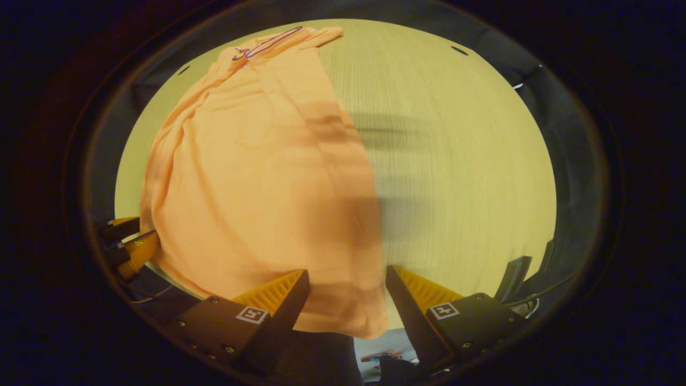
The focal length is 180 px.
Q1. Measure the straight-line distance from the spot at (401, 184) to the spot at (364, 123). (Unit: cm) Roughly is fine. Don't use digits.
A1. Seven centimetres.

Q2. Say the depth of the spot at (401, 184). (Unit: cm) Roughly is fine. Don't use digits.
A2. Thirteen centimetres.

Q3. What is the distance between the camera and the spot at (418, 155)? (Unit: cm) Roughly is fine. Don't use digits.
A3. Thirteen centimetres.

